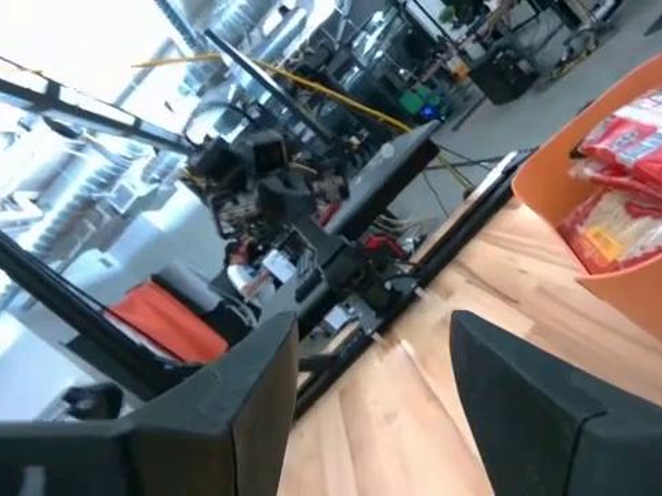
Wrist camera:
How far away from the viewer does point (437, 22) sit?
4782 mm.
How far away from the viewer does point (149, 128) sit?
3404 mm.
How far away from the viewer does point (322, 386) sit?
795 mm.
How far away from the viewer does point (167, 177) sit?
4857 mm.
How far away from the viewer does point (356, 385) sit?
714 mm.
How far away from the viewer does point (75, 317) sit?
734 mm.
